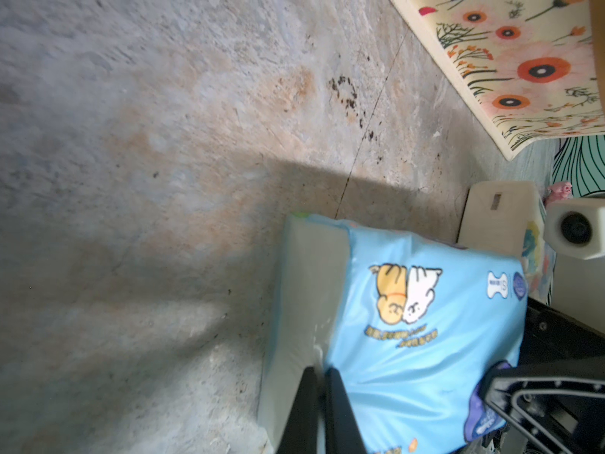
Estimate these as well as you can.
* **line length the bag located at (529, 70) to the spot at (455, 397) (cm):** 21.8
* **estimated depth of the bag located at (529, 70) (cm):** 18.1
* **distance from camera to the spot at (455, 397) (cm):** 11.3
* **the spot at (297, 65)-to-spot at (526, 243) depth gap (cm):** 7.7
